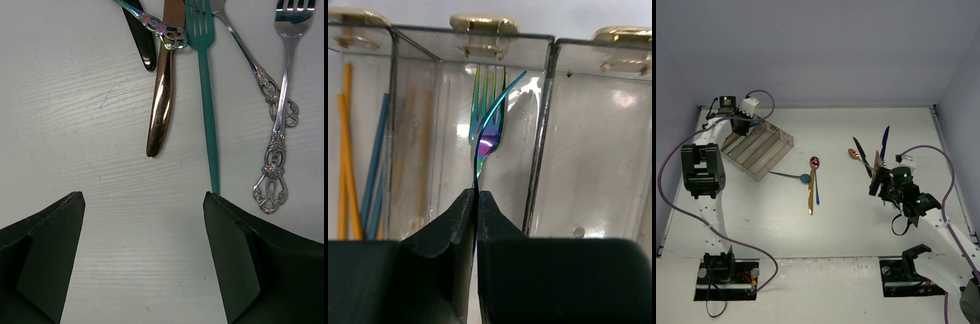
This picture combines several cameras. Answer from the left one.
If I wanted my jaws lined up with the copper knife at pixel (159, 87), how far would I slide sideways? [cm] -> The lateral move that lines the hand up with the copper knife at pixel (159, 87) is 1.4 centimeters right.
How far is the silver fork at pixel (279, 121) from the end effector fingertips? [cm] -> The silver fork at pixel (279, 121) sits 13.0 centimeters from the gripper's fingertips.
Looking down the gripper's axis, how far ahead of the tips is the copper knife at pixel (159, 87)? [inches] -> The remaining forward travel before the fingers are even with the copper knife at pixel (159, 87) is 4.5 inches.
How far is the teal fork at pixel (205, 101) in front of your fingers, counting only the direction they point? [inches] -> The axial distance from the jaws to the teal fork at pixel (205, 101) is 3.8 inches.
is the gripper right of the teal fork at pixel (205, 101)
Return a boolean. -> false
